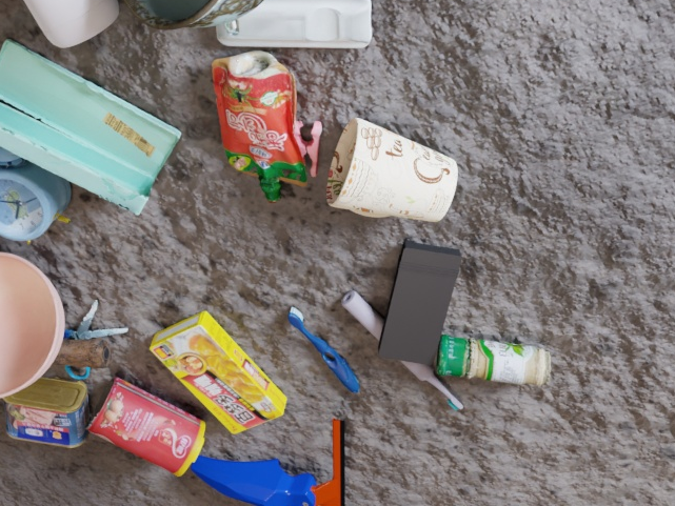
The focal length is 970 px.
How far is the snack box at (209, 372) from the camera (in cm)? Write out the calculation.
Edge pixels: (173, 324), (265, 422)
True size ≈ 14.8 cm
Size in pixels = √((265 - 173)² + (422 - 324)²) = 134 px
Depth = focal length × true size / size in pixels = 970 × 14.8 / 134 = 107.1 cm
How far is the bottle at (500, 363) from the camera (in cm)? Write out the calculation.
Edge pixels: (438, 354), (550, 368)
True size ≈ 11.3 cm
Size in pixels = √((550 - 438)² + (368 - 354)²) = 113 px
Depth = focal length × true size / size in pixels = 970 × 11.3 / 113 = 97.0 cm
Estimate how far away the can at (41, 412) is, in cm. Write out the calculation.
Edge pixels: (5, 409), (87, 409)
True size ≈ 9.5 cm
Size in pixels = 87 - 5 = 82 px
Depth = focal length × true size / size in pixels = 970 × 9.5 / 82 = 112.4 cm
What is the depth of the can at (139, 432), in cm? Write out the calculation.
Edge pixels: (102, 404), (200, 452)
True size ≈ 12.4 cm
Size in pixels = √((200 - 102)² + (452 - 404)²) = 109 px
Depth = focal length × true size / size in pixels = 970 × 12.4 / 109 = 110.3 cm
